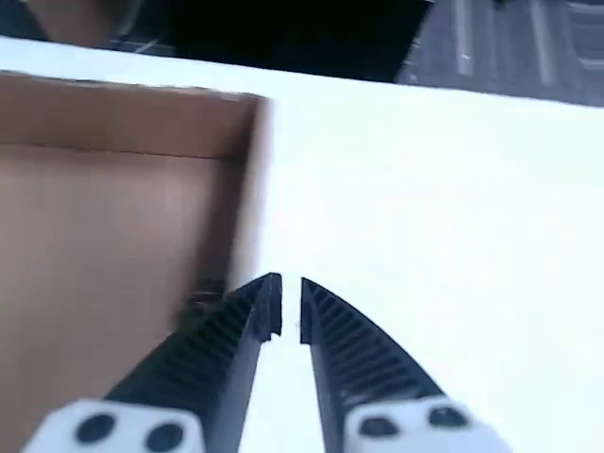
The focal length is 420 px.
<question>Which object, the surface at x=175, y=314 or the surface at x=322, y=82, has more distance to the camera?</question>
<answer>Farther: the surface at x=322, y=82</answer>
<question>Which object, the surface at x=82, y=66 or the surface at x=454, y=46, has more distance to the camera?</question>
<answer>Farther: the surface at x=454, y=46</answer>
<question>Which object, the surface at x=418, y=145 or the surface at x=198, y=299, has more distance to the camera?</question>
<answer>Farther: the surface at x=418, y=145</answer>
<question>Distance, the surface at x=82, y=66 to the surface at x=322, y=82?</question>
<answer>It's about 147 mm.</answer>
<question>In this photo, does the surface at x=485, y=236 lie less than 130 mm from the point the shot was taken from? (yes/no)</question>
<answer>No</answer>
